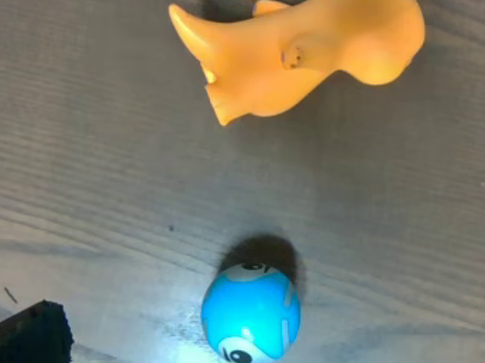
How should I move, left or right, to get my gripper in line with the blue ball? left
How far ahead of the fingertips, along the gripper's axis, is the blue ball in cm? Approx. 12.3cm.
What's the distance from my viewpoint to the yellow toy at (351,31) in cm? Somewhere near 25.7cm.
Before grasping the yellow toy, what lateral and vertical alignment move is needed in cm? Approximately 4.2cm right and 2.7cm up.
